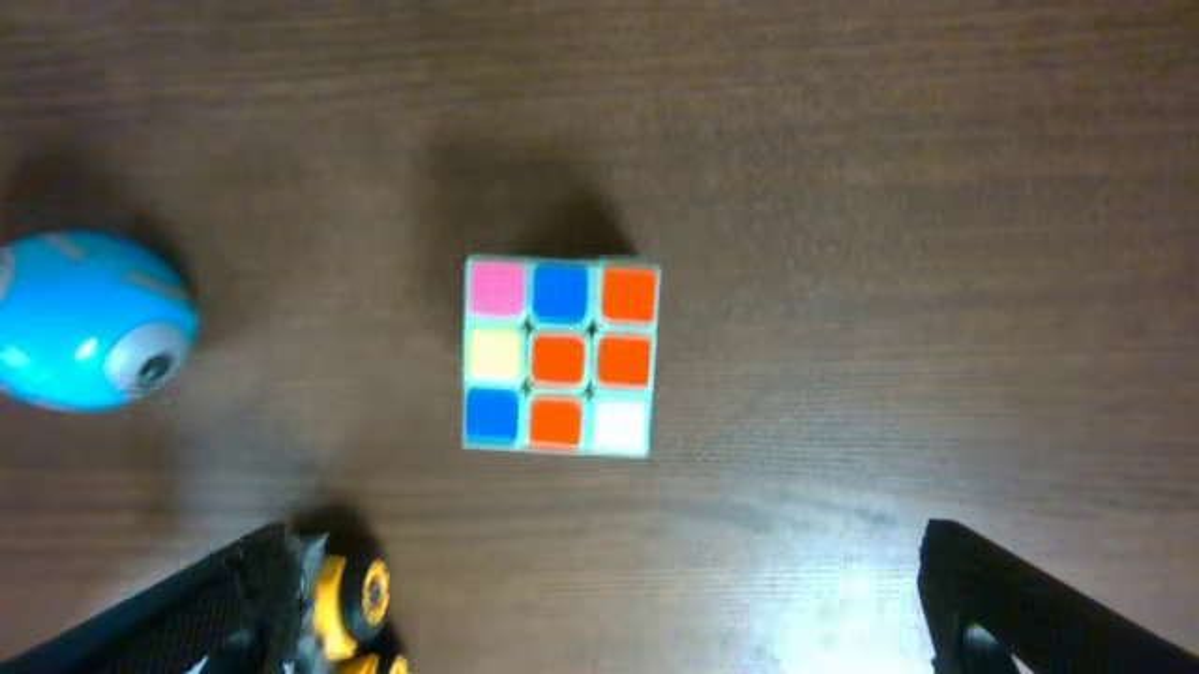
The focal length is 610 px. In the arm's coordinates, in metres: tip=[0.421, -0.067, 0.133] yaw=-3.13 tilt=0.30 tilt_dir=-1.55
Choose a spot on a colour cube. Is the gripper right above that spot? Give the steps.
Colour cube: pixel (559, 339)
Going straight down, the gripper lands at: (595, 418)
Gap right in the picture ≈ -0.011 m
Gap up in the picture ≈ 0.023 m
Picture right, in the arm's axes = (cos(yaw), sin(yaw)) = (cos(-3.13), sin(-3.13)) = (-1.000, -0.012)
Picture up, in the arm's axes = (-sin(yaw), cos(yaw)) = (0.012, -1.000)
Move = gap right × picture right + gap up × picture up = -0.011 × (-1.000, -0.012) + 0.023 × (0.012, -1.000) = (0.011, -0.023) m
New position = tip + move = (0.421, -0.067) + (0.011, -0.023) = (0.432, -0.090) m
Distance to move = √(0.011² + (-0.023)²) = 0.025 m
Lined up (within 0.02 m)? 0.025 ≥ 0.02, so no
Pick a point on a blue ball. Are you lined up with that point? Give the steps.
Blue ball: pixel (98, 309)
Going straight down, the gripper lands at: (595, 418)
Gap right in the picture ≈ -0.154 m
Gap up in the picture ≈ 0.031 m
Picture right, in the arm's axes = (cos(yaw), sin(yaw)) = (cos(-3.13), sin(-3.13)) = (-1.000, -0.012)
Picture up, in the arm's axes = (-sin(yaw), cos(yaw)) = (0.012, -1.000)
Move = gap right × picture right + gap up × picture up = -0.154 × (-1.000, -0.012) + 0.031 × (0.012, -1.000) = (0.154, -0.029) m
New position = tip + move = (0.421, -0.067) + (0.154, -0.029) = (0.575, -0.096) m
Distance to move = √(0.154² + (-0.029)²) = 0.157 m
Lined up (within 0.02 m)? 0.157 ≥ 0.02, so no
